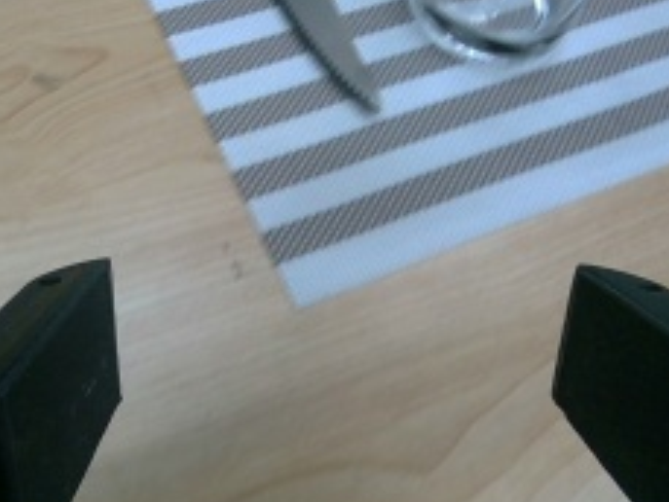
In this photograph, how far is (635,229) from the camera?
20.6 cm

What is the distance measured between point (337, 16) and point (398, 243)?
0.085 m

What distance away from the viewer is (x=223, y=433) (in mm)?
163

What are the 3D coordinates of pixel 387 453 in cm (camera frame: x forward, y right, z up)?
(16.7, 1.4, -5.4)

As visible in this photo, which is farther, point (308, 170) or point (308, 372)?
point (308, 170)

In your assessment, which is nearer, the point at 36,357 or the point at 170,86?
the point at 36,357

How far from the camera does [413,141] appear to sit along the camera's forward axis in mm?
208

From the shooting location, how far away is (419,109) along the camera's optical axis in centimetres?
21.3

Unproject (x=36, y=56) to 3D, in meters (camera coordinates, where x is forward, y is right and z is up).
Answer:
(0.203, -0.098, 0.064)

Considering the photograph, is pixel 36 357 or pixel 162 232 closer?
pixel 36 357

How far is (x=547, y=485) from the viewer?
0.170 m

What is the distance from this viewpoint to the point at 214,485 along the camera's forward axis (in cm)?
15.7

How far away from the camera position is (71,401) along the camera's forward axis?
80 mm

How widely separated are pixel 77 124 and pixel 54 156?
0.013 meters

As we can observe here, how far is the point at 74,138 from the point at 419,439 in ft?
0.447

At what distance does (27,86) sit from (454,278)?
5.80 inches

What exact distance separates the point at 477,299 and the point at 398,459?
53 millimetres

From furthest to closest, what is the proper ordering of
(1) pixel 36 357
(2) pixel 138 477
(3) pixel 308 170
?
(3) pixel 308 170, (2) pixel 138 477, (1) pixel 36 357

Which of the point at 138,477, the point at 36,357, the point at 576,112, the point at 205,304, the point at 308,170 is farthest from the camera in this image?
the point at 576,112

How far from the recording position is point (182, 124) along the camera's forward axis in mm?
199

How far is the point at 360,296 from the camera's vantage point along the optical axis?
18.4 cm

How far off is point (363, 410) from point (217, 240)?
6.4 cm

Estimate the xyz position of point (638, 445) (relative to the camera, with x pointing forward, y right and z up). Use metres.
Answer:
(0.087, 0.041, -0.026)
